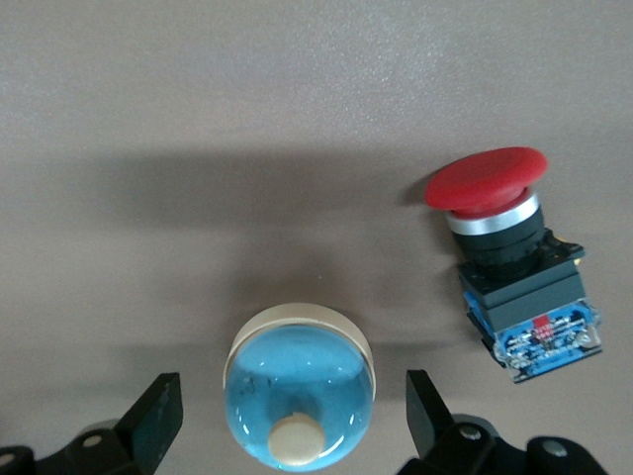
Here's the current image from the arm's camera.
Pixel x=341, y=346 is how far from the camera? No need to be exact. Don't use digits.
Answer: fourteen centimetres
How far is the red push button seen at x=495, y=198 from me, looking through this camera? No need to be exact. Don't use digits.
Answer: eleven centimetres
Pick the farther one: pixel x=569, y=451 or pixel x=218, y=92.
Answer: pixel x=218, y=92
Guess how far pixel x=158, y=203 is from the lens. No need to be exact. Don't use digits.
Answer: fifteen centimetres
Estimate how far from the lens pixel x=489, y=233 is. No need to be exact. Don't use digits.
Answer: twelve centimetres
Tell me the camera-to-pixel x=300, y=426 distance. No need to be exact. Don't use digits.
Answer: thirteen centimetres
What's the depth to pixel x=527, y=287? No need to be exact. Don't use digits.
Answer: thirteen centimetres
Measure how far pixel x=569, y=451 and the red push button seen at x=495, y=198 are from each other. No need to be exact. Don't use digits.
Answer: seven centimetres
